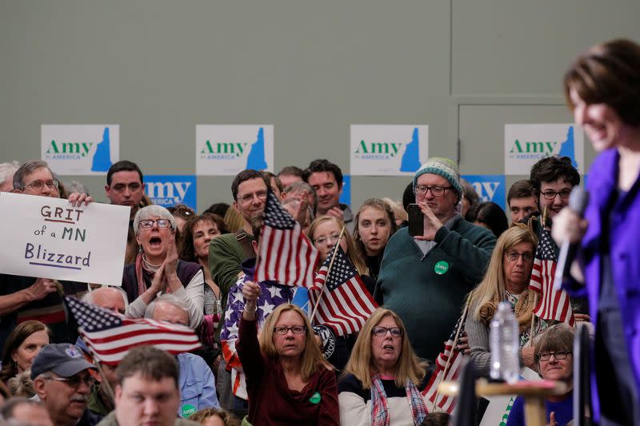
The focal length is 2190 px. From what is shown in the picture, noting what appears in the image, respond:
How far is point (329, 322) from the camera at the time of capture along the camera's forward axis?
14.5 metres

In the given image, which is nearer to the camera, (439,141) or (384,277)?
(384,277)

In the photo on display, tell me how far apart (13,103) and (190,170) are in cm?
202

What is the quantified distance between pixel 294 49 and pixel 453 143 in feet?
6.41

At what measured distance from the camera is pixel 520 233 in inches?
546

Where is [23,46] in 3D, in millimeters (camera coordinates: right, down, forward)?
(-3170, -1780, 23453)

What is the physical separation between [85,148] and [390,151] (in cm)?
320

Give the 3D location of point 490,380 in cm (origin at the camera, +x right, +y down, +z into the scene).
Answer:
(52, 51, 673)

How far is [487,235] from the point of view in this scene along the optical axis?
14.5 meters

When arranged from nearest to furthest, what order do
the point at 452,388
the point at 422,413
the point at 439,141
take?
the point at 452,388, the point at 422,413, the point at 439,141

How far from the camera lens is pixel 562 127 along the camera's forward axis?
22.7 metres

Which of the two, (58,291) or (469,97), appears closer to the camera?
(58,291)

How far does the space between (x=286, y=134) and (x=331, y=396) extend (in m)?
10.1

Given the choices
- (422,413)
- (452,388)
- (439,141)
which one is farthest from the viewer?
(439,141)

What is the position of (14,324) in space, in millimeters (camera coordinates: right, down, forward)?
(-1943, 713, 13961)

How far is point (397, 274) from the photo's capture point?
1411 centimetres

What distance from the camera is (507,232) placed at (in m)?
13.9

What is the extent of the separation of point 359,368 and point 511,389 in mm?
7087

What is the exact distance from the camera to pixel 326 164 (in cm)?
1852

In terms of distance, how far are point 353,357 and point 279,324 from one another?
0.52 meters

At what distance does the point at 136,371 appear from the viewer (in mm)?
8758

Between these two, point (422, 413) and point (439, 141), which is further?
point (439, 141)

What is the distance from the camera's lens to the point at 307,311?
14719mm
